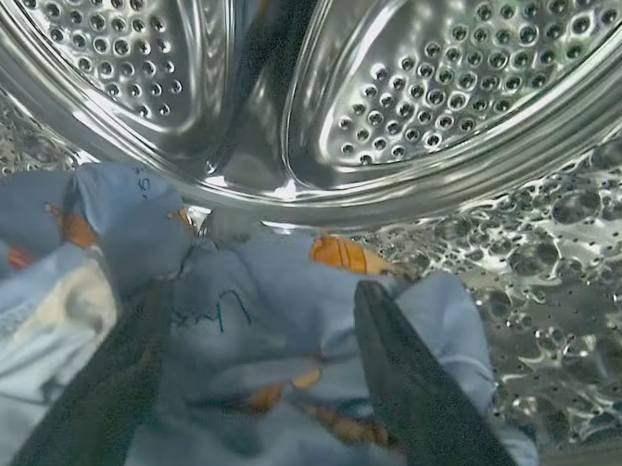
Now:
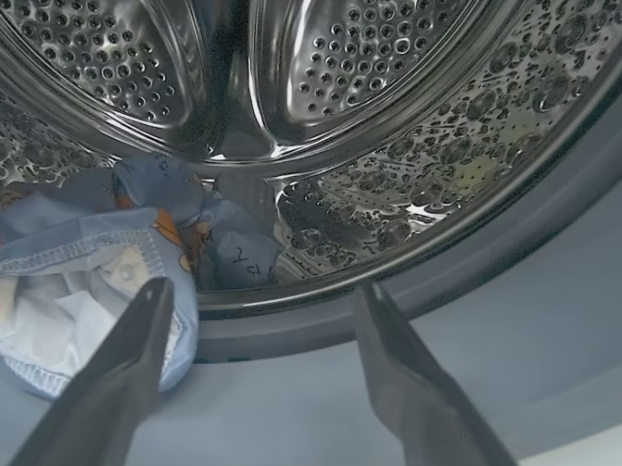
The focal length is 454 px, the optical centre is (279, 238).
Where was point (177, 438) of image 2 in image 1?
out of view
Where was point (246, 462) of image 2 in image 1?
out of view
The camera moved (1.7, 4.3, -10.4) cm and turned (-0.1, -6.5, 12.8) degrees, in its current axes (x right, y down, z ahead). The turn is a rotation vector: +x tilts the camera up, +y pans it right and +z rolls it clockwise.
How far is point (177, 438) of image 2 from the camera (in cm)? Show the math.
Same point in image 1: out of view, so can't triangulate
Depth ~ 18.0 cm
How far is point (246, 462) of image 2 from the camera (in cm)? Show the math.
Same point in image 1: out of view, so can't triangulate
Depth ~ 16.7 cm
